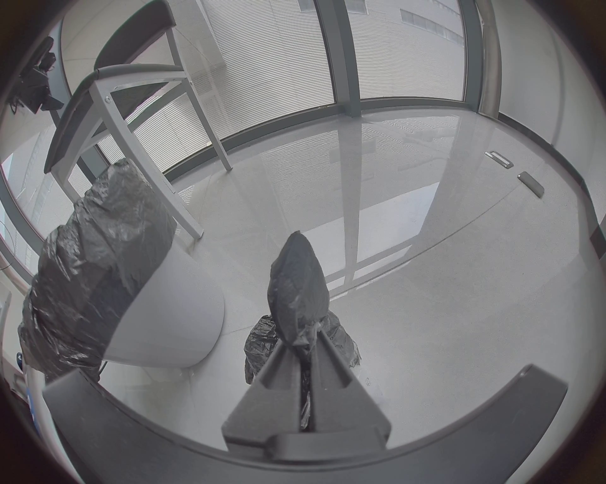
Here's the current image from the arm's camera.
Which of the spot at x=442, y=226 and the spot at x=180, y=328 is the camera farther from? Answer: The spot at x=442, y=226.
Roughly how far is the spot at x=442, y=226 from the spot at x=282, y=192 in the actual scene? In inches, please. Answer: 14.6 in.
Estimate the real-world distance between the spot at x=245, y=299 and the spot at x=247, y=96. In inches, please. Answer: 38.5 in.
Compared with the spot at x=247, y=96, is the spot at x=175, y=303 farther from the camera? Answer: No.
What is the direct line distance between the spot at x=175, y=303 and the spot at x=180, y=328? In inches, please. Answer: 1.2 in.
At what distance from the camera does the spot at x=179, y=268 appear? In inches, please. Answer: 6.8 in.
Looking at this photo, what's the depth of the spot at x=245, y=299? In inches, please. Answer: 10.0 in.
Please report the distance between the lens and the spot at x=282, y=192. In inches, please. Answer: 16.3 in.
